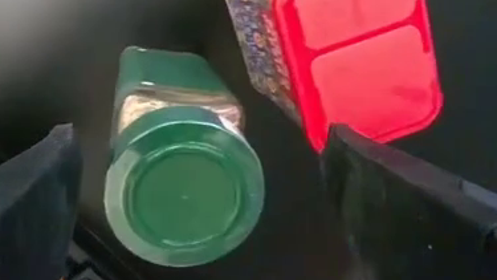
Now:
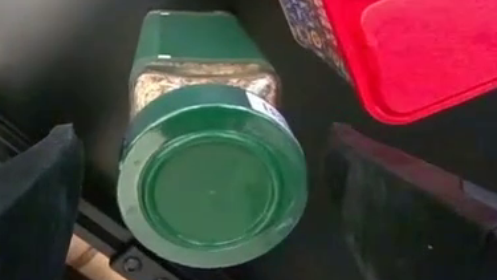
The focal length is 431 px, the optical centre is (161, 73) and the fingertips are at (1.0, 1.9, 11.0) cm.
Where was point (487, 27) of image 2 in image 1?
[404, 82]
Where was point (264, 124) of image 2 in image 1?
[233, 141]
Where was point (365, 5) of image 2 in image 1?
[315, 56]
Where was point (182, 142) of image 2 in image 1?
[164, 151]
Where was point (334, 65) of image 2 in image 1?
[285, 108]
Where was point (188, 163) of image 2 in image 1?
[169, 169]
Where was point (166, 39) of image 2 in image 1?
[148, 69]
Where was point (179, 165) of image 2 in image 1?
[161, 171]
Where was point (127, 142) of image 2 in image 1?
[117, 150]
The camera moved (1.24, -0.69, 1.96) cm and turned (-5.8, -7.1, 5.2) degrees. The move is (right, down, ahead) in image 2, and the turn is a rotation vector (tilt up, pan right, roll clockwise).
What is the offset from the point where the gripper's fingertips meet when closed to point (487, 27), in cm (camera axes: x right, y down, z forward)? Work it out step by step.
Same point in image 1: (404, 82)
Lens distortion: small, but there's too little parallax to triangulate reliably
Depth ≈ 11.3 cm
Right of the camera ≈ 8.7 cm
Down from the camera ≈ -1.2 cm
From the fingertips = (right, down, depth) − fingertips = (8.7, -1.2, 11.3) − (1.0, 1.9, 11.0) = (7.7, -3.1, 0.3) cm
If I closed now, would that point be between the fingertips? no
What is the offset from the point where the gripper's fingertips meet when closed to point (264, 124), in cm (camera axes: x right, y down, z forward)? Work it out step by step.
Same point in image 1: (233, 141)
Lens distortion: small
With the camera's turn undone = (233, 141) rotated by (5.8, 7.1, -5.2) degrees = (292, 89)
Shift in y = 89 − 124 = -35 px
Pixels from centre = 89 − 73 = 16 px
Depth = (focal length × move down − pixels from centre × move ahead) ÷ shift = (431 × (-0.69) − 16 × 1.96) ÷ (-35) = (-297.39 − 31.36) ÷ (-35) = -328.75 ÷ (-35) = 9.4 cm
Right of the camera = (x − centre x) × depth ÷ focal length = (264 − 161) × 9.4 ÷ 431 = 2.2 cm
Down from the camera = (y − centre y) × depth ÷ focal length = (124 − 73) × 9.4 ÷ 431 = 1.1 cm
From the fingertips = (right, down, depth) − fingertips = (2.2, 1.1, 9.4) − (1.0, 1.9, 11.0) = (1.2, -0.8, -1.6) cm
If I closed now, would that point be between the fingertips? maybe
